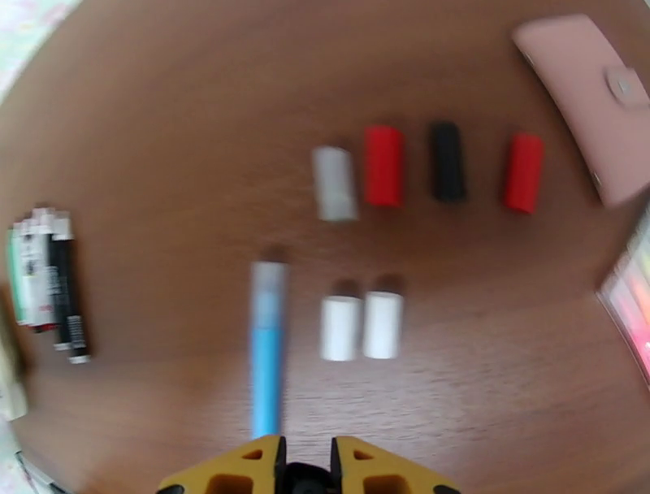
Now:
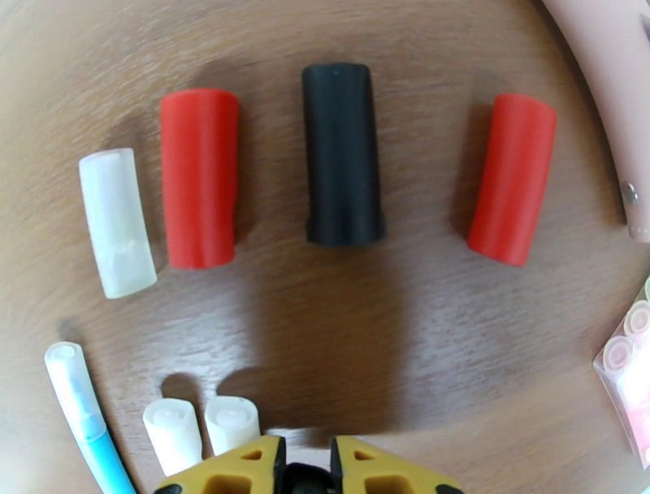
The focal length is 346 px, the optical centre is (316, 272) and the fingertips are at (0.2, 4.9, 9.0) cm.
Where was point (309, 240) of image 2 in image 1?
[435, 198]
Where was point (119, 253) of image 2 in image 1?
[340, 196]
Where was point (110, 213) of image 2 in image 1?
[337, 176]
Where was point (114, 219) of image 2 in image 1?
[339, 180]
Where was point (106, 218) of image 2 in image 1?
[334, 179]
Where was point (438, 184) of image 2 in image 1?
[491, 178]
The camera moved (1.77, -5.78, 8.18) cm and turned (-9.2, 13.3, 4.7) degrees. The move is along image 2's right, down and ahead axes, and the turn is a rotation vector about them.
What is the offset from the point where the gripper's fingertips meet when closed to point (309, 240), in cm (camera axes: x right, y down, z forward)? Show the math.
Match in image 1: (435, 198)
Lens distortion: too large to triangulate
Depth ≈ 7.4 cm
Right of the camera = (x - centre x) · depth / focal length = (309 - 316) · 7.4 / 346 = -0.1 cm
Down from the camera = (y - centre y) · depth / focal length = (240 - 272) · 7.4 / 346 = -0.7 cm
From the fingertips = (right, down, depth) - fingertips = (-0.1, -0.7, 7.4) - (0.2, 4.9, 9.0) = (-0.3, -5.6, -1.6) cm
Would the fingertips close on that exact spot? no
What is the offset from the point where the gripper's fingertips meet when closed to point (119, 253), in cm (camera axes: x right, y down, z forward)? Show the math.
Match in image 1: (340, 196)
Lens distortion: too large to triangulate
Depth ≈ 7.5 cm
Right of the camera ≈ -4.9 cm
Down from the camera ≈ -0.5 cm
From the fingertips = (right, down, depth) - fingertips = (-4.9, -0.5, 7.5) - (0.2, 4.9, 9.0) = (-5.1, -5.4, -1.5) cm
Would the fingertips close on that exact spot? no
